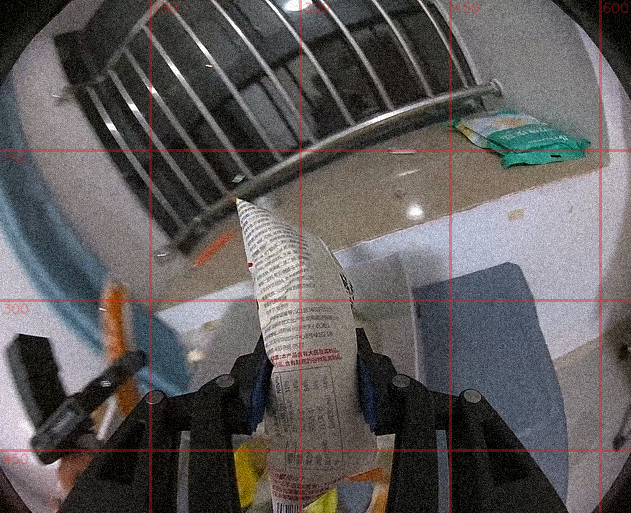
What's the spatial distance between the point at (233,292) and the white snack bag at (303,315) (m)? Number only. 0.398
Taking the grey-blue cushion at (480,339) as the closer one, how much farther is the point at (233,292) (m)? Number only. 0.218
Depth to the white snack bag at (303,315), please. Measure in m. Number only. 0.090
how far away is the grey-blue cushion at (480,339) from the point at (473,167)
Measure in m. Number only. 0.275
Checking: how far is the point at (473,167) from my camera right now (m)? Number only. 0.313
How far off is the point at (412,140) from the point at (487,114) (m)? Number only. 0.240
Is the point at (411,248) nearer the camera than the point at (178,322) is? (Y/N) Y
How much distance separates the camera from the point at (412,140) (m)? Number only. 0.547
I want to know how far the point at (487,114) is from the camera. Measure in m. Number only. 0.405
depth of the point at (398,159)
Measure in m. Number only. 0.489
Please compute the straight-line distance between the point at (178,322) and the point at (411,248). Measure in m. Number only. 0.611
